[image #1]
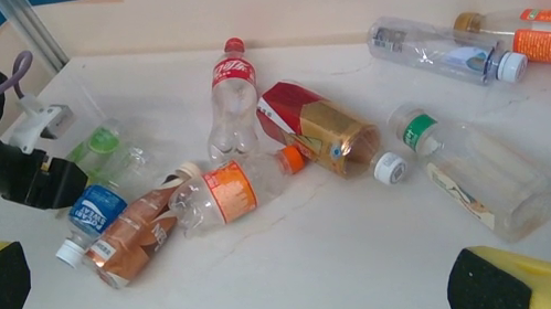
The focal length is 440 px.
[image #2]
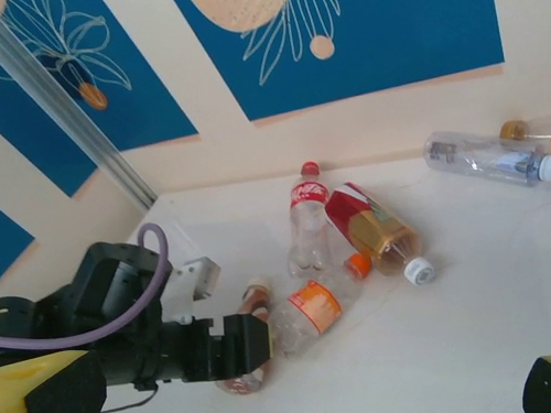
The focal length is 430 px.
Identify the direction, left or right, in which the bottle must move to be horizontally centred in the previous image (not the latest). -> left
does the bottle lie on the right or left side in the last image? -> right
